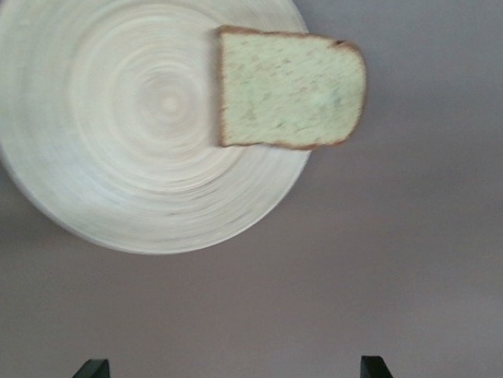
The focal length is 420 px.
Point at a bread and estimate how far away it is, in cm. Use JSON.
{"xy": [294, 89], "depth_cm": 40.9}
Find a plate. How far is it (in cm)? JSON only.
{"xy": [99, 89], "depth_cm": 40.1}
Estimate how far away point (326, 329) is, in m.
0.586
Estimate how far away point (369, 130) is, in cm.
50.3
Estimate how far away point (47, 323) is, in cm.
47.4
